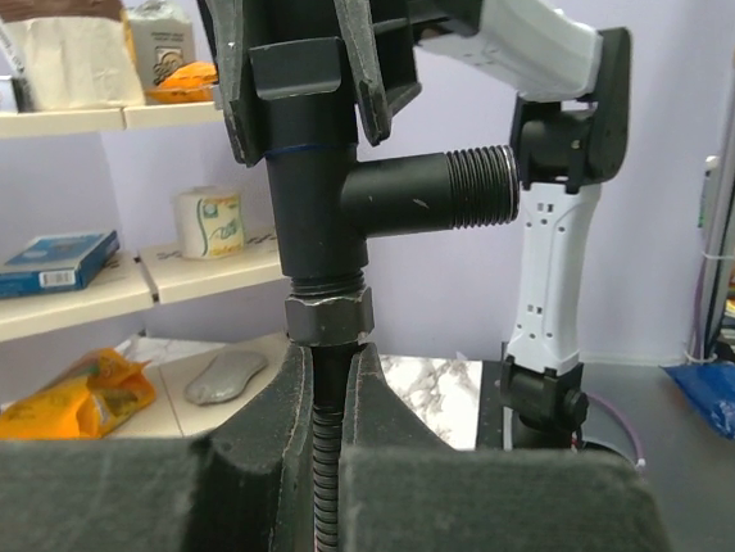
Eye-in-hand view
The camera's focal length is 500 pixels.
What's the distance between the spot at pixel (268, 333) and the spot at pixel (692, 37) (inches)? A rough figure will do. approx. 32 inches
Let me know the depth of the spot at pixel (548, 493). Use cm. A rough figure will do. approx. 3 centimetres
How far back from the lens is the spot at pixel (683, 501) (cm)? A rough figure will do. approx. 53 centimetres
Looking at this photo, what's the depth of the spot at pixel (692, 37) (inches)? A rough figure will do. approx. 27 inches
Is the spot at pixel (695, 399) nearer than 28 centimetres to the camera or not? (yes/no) no
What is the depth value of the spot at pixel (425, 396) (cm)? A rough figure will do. approx. 76 centimetres
